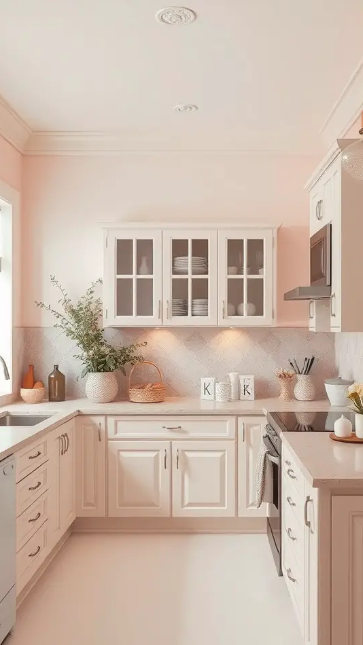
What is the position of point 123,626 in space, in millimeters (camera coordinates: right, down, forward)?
(-284, 1485, 2713)

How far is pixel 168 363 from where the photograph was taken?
176 inches

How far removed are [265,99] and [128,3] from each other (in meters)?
1.32

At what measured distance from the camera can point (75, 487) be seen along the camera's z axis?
3.87 metres

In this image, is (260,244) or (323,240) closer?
(323,240)

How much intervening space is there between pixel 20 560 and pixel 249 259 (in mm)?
2548

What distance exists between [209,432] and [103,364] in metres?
0.95

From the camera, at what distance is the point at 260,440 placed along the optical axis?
12.7ft

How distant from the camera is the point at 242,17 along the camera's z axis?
8.88 feet

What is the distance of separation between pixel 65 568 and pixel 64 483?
510 mm

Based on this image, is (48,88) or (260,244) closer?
(48,88)

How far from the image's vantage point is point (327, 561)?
201cm

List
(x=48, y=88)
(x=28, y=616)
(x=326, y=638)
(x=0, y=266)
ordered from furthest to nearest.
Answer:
1. (x=0, y=266)
2. (x=48, y=88)
3. (x=28, y=616)
4. (x=326, y=638)

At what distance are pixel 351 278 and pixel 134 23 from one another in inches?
64.9

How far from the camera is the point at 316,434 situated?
2.86m

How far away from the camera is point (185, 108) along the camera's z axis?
3816 millimetres

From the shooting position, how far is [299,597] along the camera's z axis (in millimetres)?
2396

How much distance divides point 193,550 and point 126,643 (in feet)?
3.69

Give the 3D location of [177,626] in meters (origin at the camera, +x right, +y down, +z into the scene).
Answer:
(-0.02, 1.49, 2.72)

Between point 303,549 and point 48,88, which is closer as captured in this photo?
point 303,549

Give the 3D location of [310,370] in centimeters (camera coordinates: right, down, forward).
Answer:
(99, 37, 428)

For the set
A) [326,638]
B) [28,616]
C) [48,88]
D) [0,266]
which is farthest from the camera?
[0,266]

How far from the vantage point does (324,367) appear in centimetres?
445
